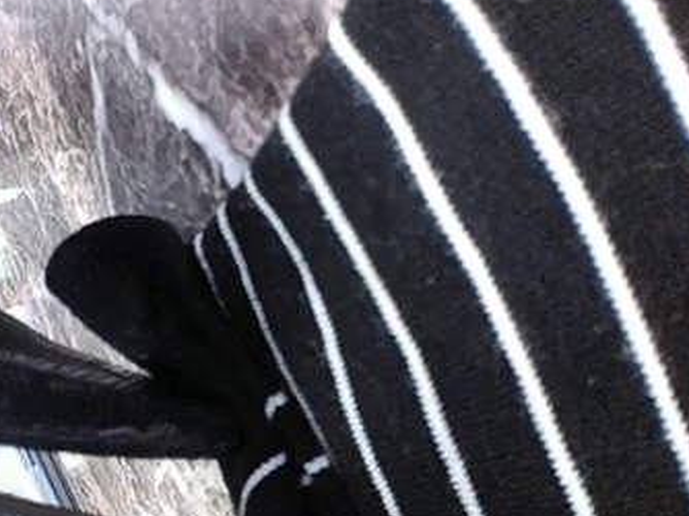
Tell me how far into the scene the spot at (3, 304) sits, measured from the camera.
0.246 meters.

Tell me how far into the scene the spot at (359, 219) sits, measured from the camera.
0.066 meters.

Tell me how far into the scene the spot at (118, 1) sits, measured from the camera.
0.101 meters.

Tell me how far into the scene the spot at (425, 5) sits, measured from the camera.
0.053 meters.

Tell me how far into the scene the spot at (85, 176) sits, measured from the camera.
0.132 meters.

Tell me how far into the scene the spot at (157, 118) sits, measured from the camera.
0.101 meters.

